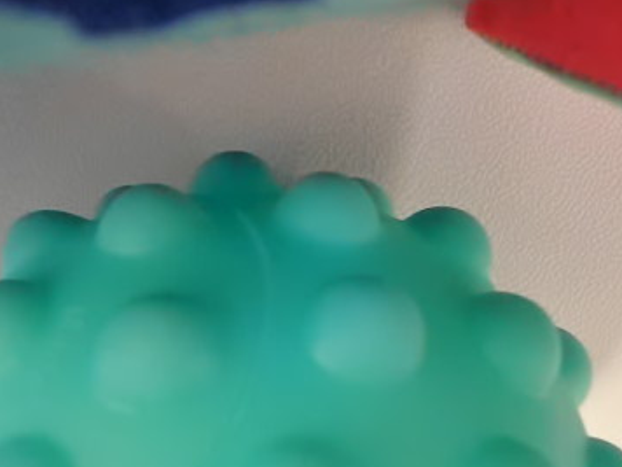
What's the camera depth reading for the spot at (327, 161)? Answer: 10.8 cm
the depth at the spot at (200, 42)? Answer: 10.4 cm
Is the spot at (198, 98) less than 20 cm from the camera? Return a boolean. Answer: true
what depth is the spot at (296, 151) at Answer: 10.8 cm
